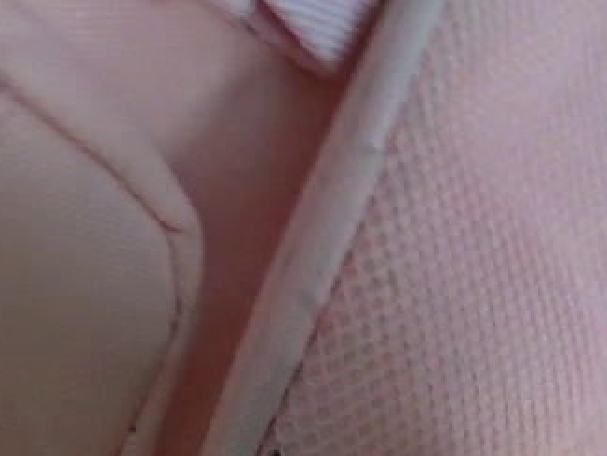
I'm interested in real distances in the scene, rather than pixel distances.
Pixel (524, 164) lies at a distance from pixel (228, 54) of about 43 mm.
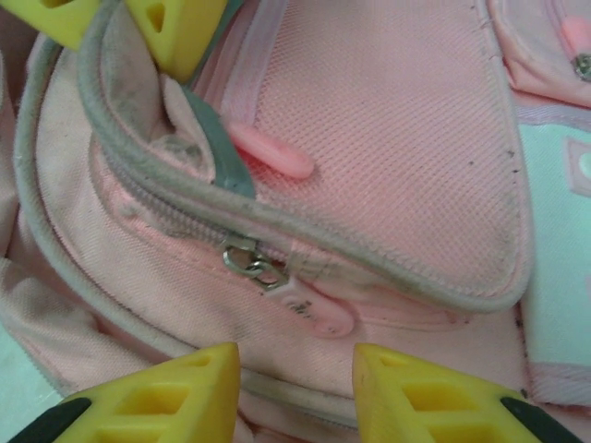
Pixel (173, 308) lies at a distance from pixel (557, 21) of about 230 mm.
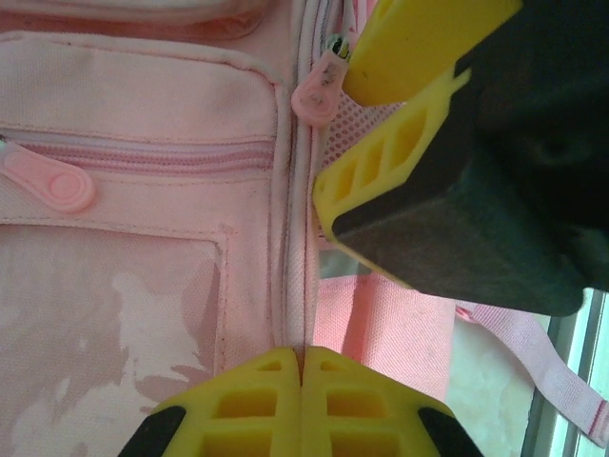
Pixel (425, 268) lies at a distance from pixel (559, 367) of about 205 mm.
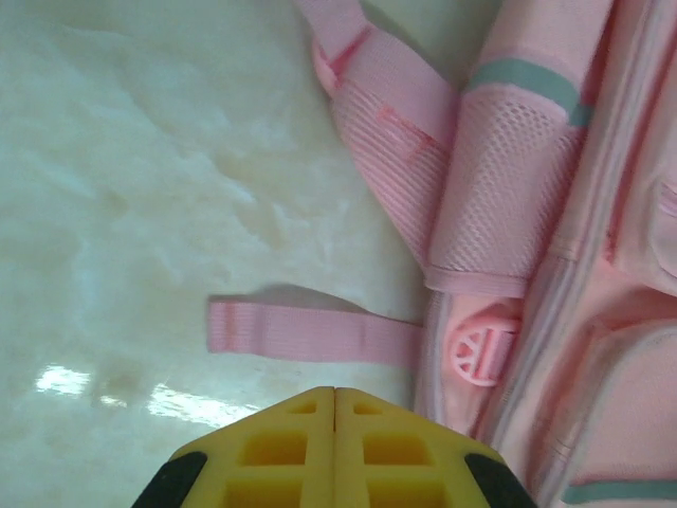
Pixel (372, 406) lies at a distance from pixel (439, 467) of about 22 mm.
